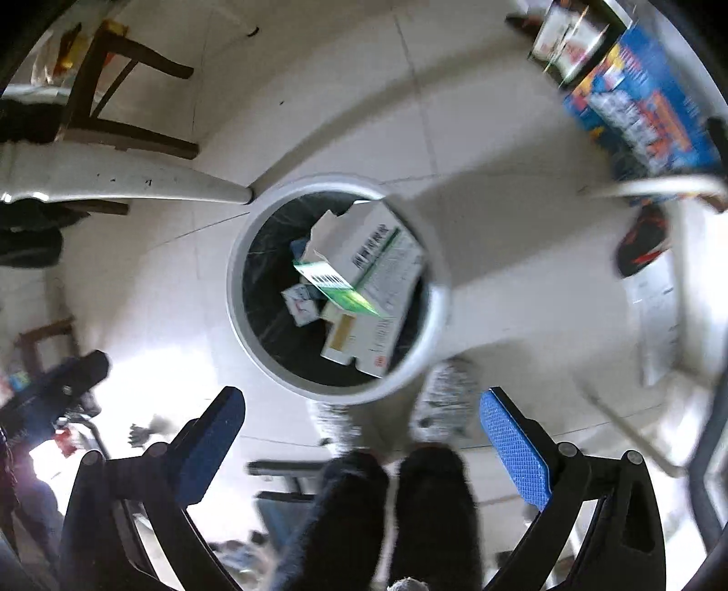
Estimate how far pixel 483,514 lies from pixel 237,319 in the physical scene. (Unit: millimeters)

About 837 millimeters apart.

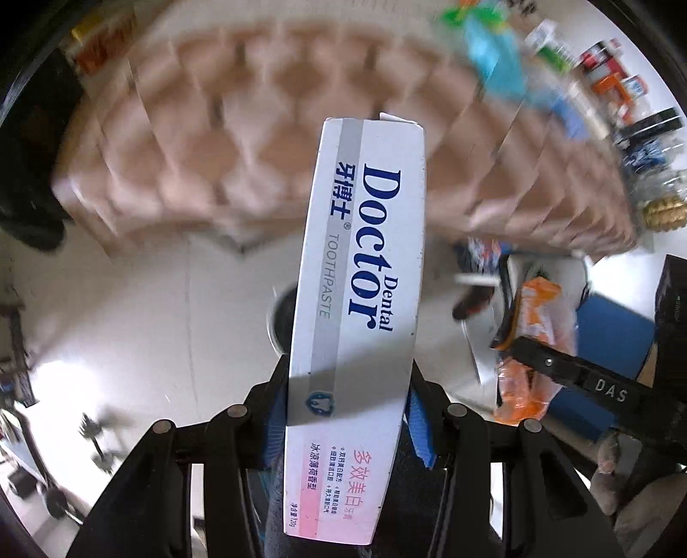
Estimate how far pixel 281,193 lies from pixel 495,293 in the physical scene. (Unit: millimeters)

About 1106 millimeters apart.

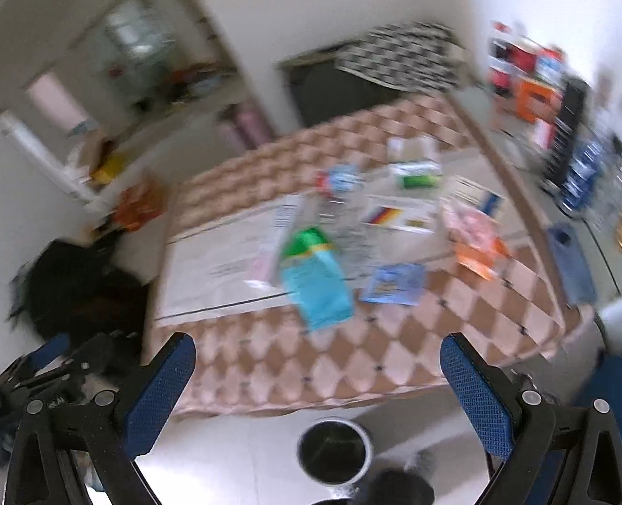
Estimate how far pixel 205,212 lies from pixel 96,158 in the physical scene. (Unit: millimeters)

About 3344 millimeters apart.

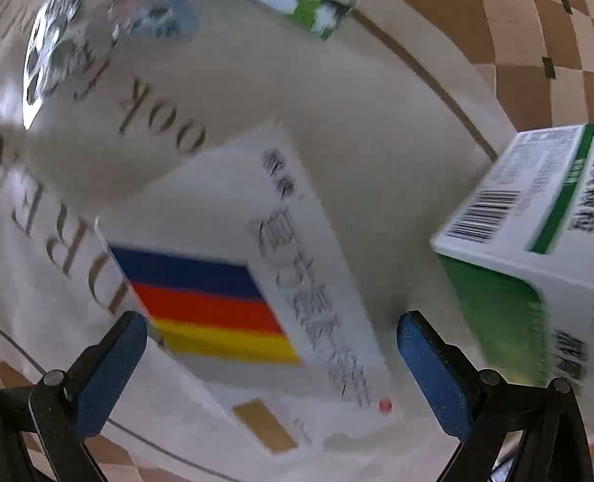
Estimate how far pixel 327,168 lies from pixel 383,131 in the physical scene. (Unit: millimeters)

About 23 millimeters apart.

